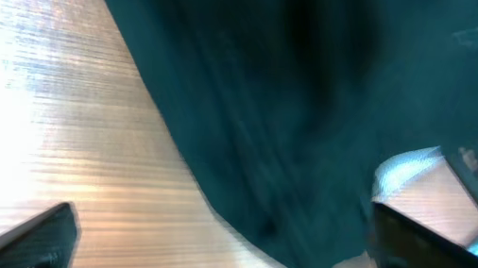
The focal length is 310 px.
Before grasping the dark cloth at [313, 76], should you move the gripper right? Yep.
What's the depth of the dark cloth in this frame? Approximately 6.3 in.
